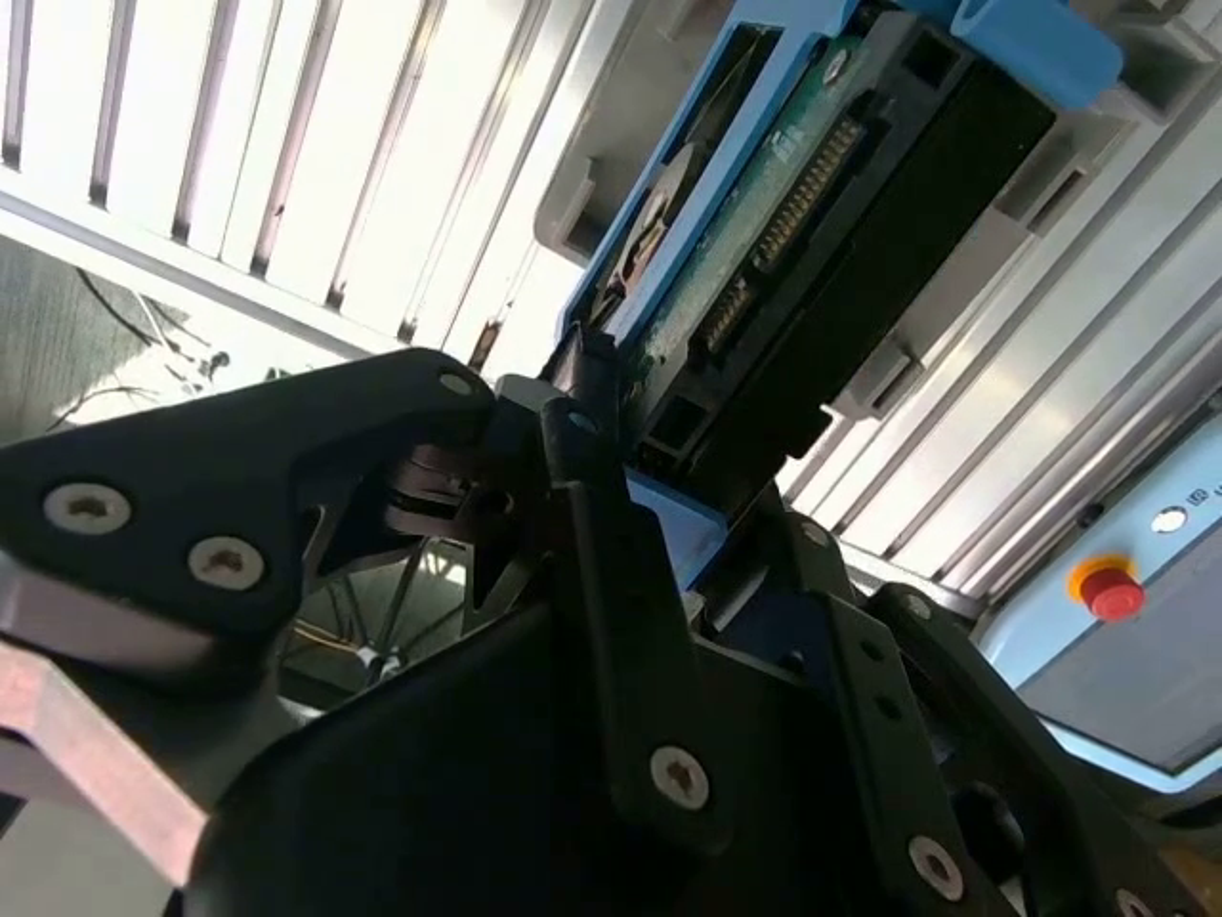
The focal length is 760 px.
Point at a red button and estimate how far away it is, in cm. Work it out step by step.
Position in the image: (1114, 597)
Opposite edges: (1086, 603), (1140, 585)
Span in pixels = √((1140 - 1086)² + (603 - 585)²) = 57 px
Real span ≈ 2.9 cm
Distance = focal length · real span / span in pixels = 760 · 2.9 / 57 = 38.7 cm
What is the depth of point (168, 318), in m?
1.299
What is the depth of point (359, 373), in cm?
10.1
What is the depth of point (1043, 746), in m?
0.098
